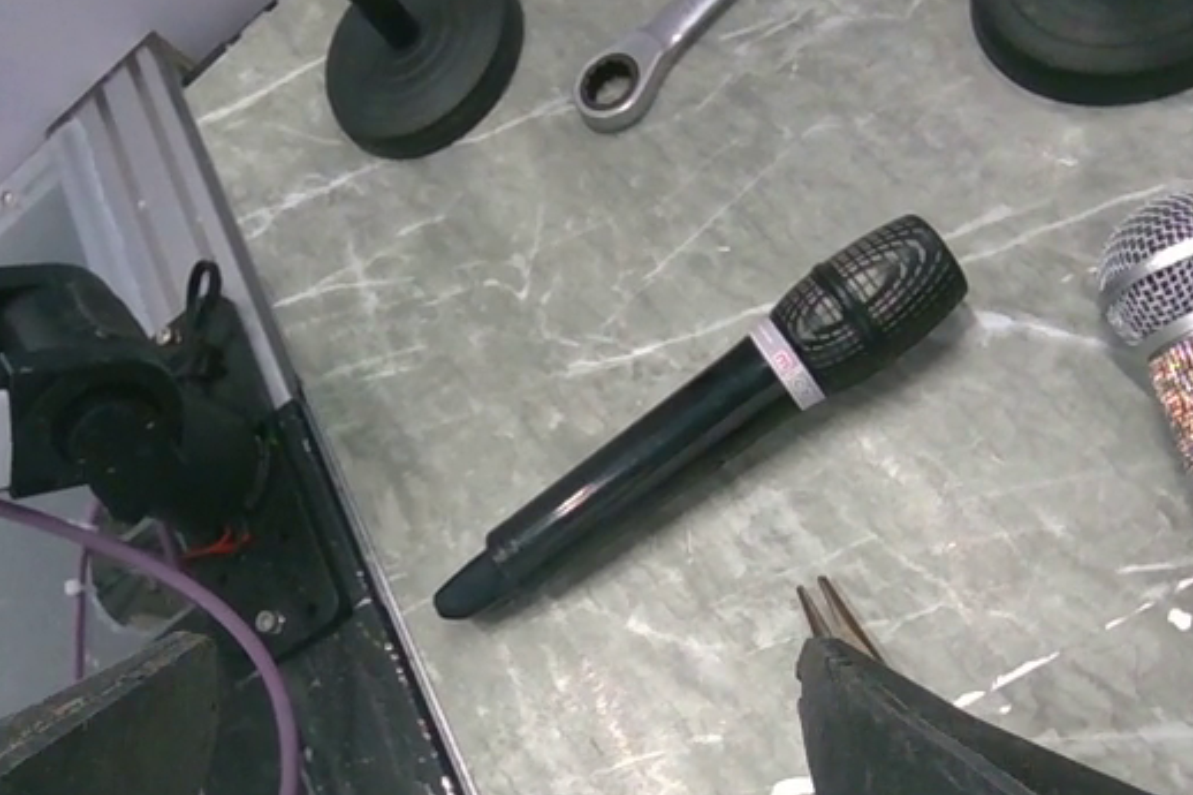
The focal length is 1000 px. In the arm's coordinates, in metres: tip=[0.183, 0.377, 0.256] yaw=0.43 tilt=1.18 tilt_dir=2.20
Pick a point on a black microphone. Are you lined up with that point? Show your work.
Black microphone: at (878, 293)
Where the gripper would land if lowered straight down: (818, 740)
Offset right in the image ≈ 0.040 m
Offset up in the image ≈ 0.149 m
Image right, in the arm's axes = (cos(yaw), sin(yaw)) = (cos(0.43), sin(0.43)) = (0.909, 0.417)
Image up, in the arm's axes = (-sin(yaw), cos(yaw)) = (-0.417, 0.909)
Move = offset right × image right + offset up × image up = 0.040 × (0.909, 0.417) + 0.149 × (-0.417, 0.909) = (-0.026, 0.152) m
Goal = tip + move = (0.183, 0.377) + (-0.026, 0.152) = (0.157, 0.529) m
Length of the move = √((-0.026)² + 0.152²) = 0.154 m
Lined up (within 0.02 m)? 0.154 ≥ 0.02, so no
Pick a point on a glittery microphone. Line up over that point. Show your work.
Glittery microphone: at (1191, 268)
Where the gripper would land if lowered straight down: (818, 740)
Offset right in the image ≈ 0.130 m
Offset up in the image ≈ 0.132 m
Image right, in the arm's axes = (cos(yaw), sin(yaw)) = (cos(0.43), sin(0.43)) = (0.909, 0.417)
Image up, in the arm's axes = (-sin(yaw), cos(yaw)) = (-0.417, 0.909)
Move = offset right × image right + offset up × image up = 0.130 × (0.909, 0.417) + 0.132 × (-0.417, 0.909) = (0.063, 0.174) m
Goal = tip + move = (0.183, 0.377) + (0.063, 0.174) = (0.246, 0.551) m
Length of the move = √(0.063² + 0.174²) = 0.185 m
Already lined up (within 0.02 m)? 0.185 ≥ 0.02, so no
